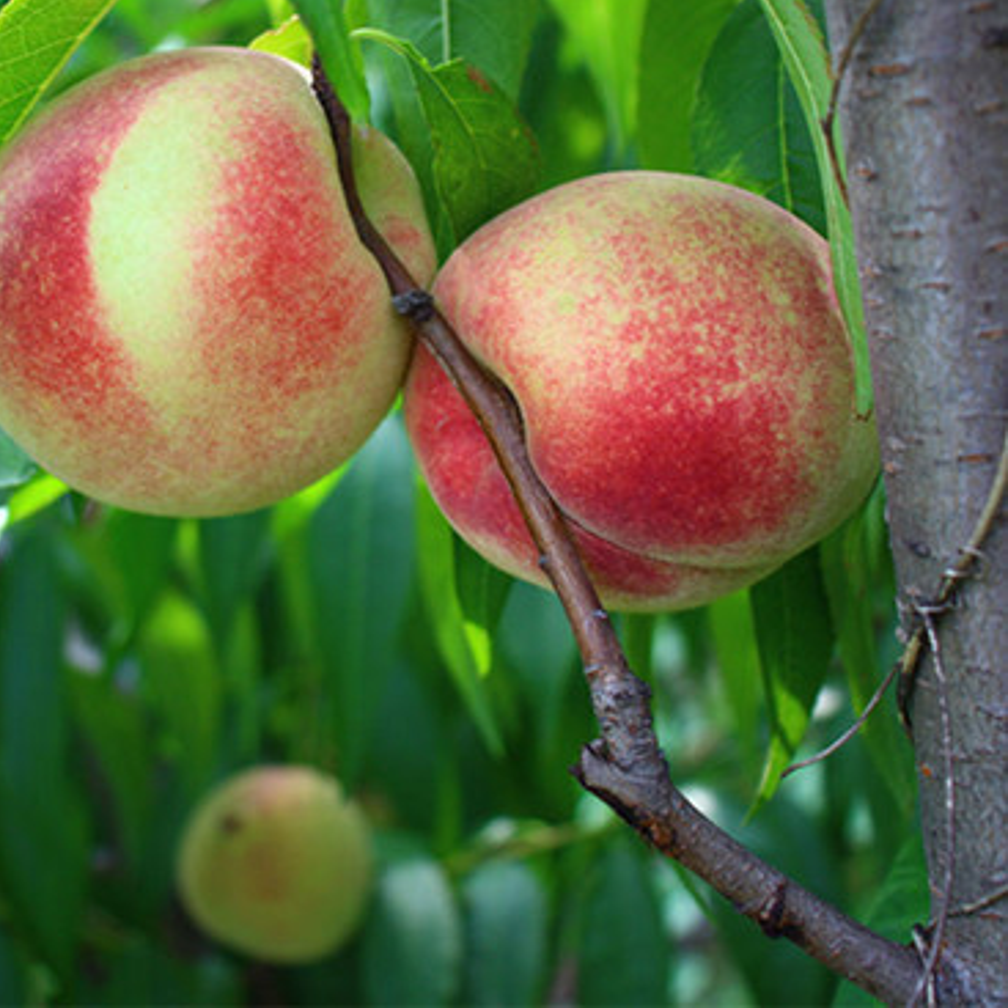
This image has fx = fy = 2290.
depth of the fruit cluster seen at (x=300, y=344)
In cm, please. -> The camera is 33.6cm from the fruit cluster seen at (x=300, y=344).
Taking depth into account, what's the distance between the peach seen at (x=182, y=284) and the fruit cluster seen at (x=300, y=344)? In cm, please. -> I'd say 2.0cm.
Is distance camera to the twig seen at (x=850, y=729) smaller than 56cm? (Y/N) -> Y
